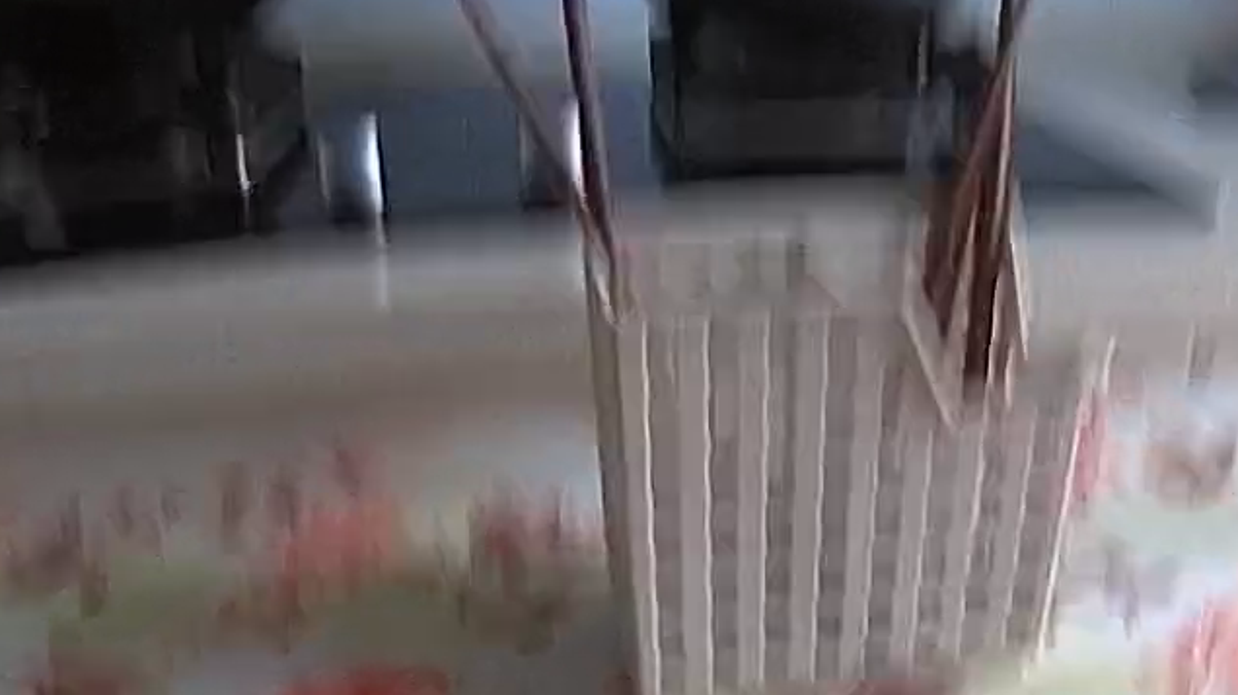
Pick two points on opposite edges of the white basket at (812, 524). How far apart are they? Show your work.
Real span: about 14.7 cm
Opposite edges: (604, 480), (1078, 447)
Span in the image = sqrt((1078 - 604)^2 + (480 - 447)^2) = 475 px
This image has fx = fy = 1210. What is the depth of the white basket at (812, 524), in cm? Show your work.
Depth = focal length * real span / span in the image = 1210 * 14.7 / 475 = 37.4 cm
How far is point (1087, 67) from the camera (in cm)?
107.7
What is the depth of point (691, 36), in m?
0.710
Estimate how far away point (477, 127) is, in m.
0.760
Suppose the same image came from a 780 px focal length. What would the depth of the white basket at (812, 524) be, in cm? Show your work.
Depth = focal length * real span / span in the image = 780 * 14.7 / 475 = 24.1 cm
